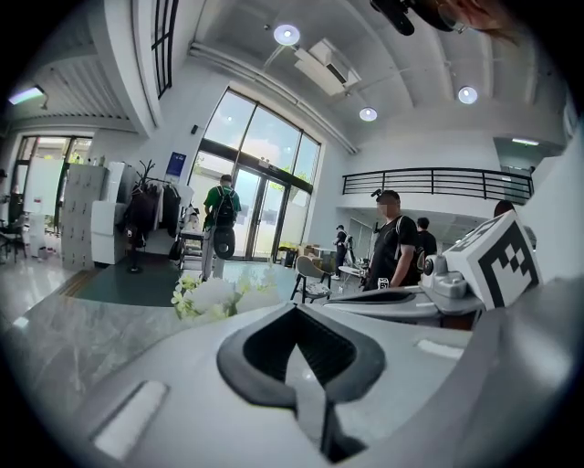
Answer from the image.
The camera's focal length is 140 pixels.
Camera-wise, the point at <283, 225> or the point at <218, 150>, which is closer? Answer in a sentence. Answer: The nearer one is the point at <218, 150>.
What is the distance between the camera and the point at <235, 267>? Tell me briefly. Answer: Looks like 288 cm.
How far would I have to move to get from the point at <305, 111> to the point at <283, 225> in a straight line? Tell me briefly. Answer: Estimated: 334 cm.
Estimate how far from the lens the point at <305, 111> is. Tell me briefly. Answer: Maybe 312 cm.
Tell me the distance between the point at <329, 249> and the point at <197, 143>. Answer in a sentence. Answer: They're about 422 cm apart.
